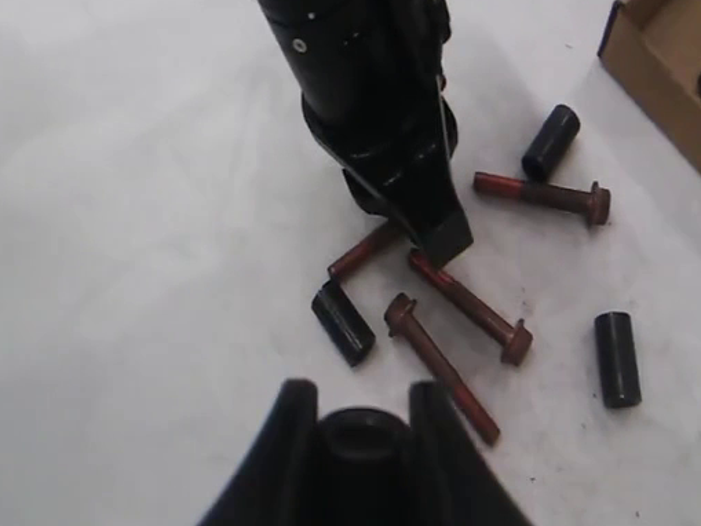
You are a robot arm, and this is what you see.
Relative to the camera, the box at pixel (675, 81) sits at a depth of 0.304 m.
The z-distance from the camera to the point at (249, 57) is 0.374 m.
The point at (132, 15) lies at a distance from the point at (249, 57) of about 0.078 m.
Going straight from the point at (25, 265) to the box at pixel (675, 81) covers 0.331 m.
The estimated depth of the point at (25, 265) from the camera is 0.359 m.
The Euclidean distance from the point at (225, 456) to the point at (88, 442) measures 0.066 m.
In camera coordinates, the point at (225, 456) has a depth of 0.314 m.
